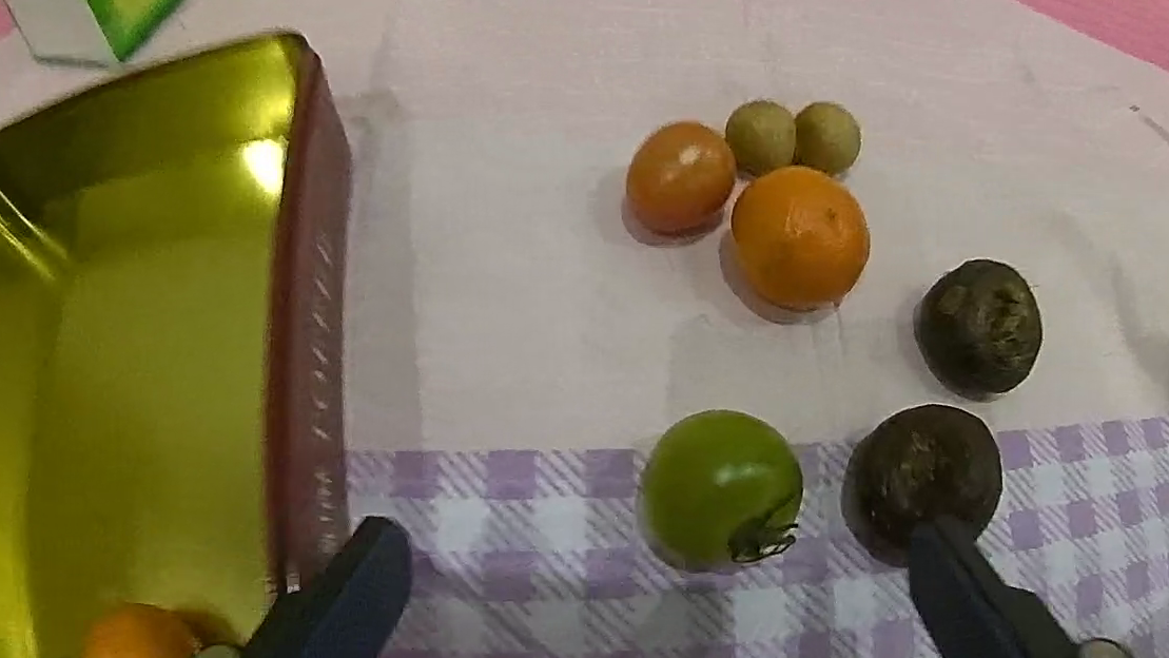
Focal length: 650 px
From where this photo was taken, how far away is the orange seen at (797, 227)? 173 millimeters
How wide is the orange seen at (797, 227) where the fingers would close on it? 38 millimeters
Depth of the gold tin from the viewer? 150 millimeters
